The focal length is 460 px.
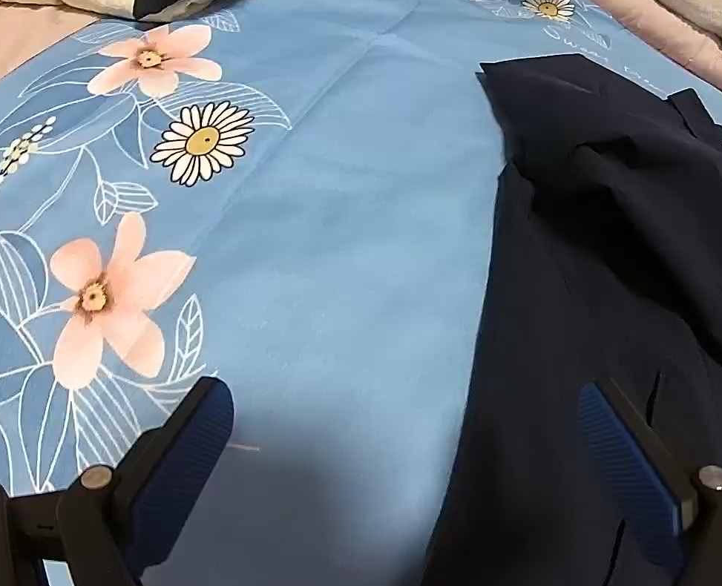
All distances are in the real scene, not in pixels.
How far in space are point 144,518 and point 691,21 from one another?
81.5 cm

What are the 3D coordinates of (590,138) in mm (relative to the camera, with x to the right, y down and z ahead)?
(127, -86, 221)

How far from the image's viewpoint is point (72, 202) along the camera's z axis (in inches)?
8.27

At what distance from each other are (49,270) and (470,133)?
27.3 centimetres

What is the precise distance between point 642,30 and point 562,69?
33.2 cm

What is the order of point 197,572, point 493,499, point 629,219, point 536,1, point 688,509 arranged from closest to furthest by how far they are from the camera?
point 688,509 → point 197,572 → point 493,499 → point 629,219 → point 536,1

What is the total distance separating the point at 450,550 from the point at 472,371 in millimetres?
81

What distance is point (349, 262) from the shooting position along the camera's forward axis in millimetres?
220

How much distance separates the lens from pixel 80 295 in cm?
18.5

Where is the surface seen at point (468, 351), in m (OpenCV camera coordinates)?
(0.049, 0.027, 0.205)

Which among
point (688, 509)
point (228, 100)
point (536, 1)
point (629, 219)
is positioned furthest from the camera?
point (536, 1)

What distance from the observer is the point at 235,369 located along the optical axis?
0.183 meters

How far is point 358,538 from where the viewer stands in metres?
0.155

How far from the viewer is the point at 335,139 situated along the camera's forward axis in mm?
268

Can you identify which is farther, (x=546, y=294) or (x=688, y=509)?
(x=546, y=294)

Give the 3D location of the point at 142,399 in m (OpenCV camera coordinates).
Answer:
(-0.090, 0.044, 0.168)

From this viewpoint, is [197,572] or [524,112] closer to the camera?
[197,572]

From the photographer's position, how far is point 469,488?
166mm

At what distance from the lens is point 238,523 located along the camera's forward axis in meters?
0.151

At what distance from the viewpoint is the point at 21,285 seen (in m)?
0.179

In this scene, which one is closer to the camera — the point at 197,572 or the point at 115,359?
the point at 197,572

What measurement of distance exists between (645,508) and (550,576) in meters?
0.108
